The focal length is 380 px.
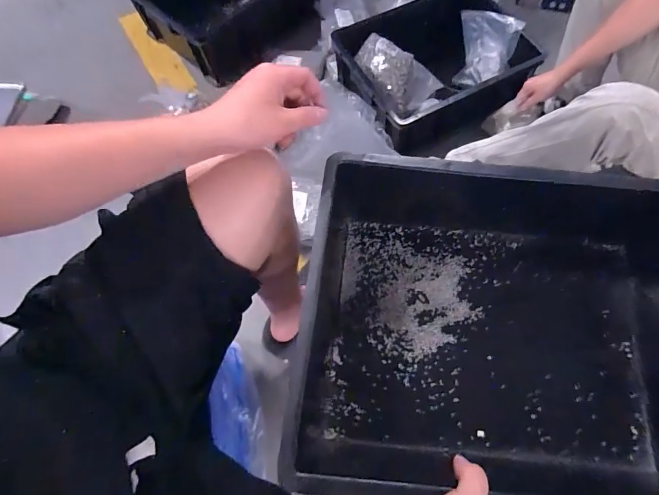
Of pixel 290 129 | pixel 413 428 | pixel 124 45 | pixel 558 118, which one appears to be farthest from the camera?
pixel 124 45

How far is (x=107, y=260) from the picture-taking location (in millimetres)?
472

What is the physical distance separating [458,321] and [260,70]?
410mm

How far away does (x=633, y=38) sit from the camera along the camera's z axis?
71.9cm

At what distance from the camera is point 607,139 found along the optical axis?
1.863ft

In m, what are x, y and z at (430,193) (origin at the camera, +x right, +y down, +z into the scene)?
(0.165, -0.087, 0.589)

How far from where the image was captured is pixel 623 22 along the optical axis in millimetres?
710

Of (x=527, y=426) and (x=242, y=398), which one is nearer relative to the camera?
(x=527, y=426)

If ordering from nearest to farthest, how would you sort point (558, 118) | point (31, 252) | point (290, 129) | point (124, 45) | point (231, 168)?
point (290, 129), point (231, 168), point (558, 118), point (31, 252), point (124, 45)

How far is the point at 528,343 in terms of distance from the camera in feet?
1.68

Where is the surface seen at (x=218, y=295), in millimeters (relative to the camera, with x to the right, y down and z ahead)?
(-137, 60, 506)

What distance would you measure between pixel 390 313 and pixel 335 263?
0.11 m

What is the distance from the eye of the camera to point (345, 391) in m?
0.52

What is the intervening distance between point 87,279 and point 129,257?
0.151 ft

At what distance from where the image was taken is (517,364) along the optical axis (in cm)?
50.5

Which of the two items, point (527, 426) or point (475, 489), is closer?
point (475, 489)

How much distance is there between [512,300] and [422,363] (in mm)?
166

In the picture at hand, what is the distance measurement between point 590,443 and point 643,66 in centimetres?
80.1

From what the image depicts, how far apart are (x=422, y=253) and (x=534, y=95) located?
62.2cm

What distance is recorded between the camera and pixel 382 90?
97.1cm

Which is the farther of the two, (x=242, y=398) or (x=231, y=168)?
(x=242, y=398)

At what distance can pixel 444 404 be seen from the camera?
0.50 m

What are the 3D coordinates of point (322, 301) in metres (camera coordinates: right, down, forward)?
(-0.007, 0.078, 0.562)
